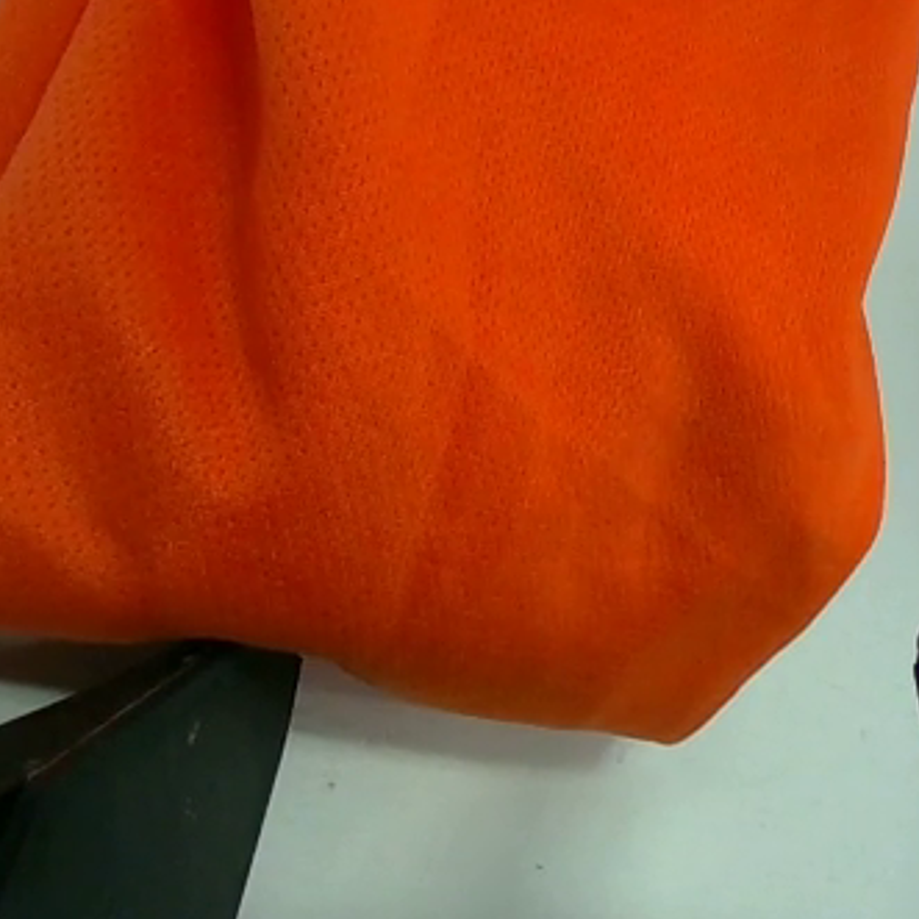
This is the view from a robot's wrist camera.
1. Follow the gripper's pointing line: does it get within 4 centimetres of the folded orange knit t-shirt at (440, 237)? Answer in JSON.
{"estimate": false}
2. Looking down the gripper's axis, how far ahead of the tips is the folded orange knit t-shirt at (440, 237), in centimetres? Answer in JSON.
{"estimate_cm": 1.7}
